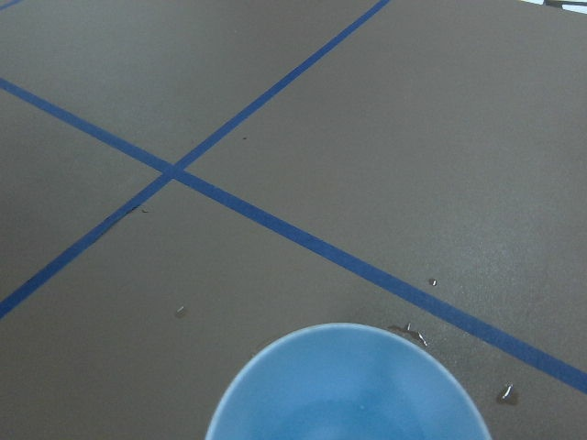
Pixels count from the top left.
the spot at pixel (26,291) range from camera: 24 centimetres
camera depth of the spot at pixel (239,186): 29 centimetres
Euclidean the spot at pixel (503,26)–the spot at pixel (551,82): 10 centimetres
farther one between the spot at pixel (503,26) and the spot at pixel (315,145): the spot at pixel (503,26)
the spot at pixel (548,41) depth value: 40 centimetres
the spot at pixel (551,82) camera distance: 36 centimetres
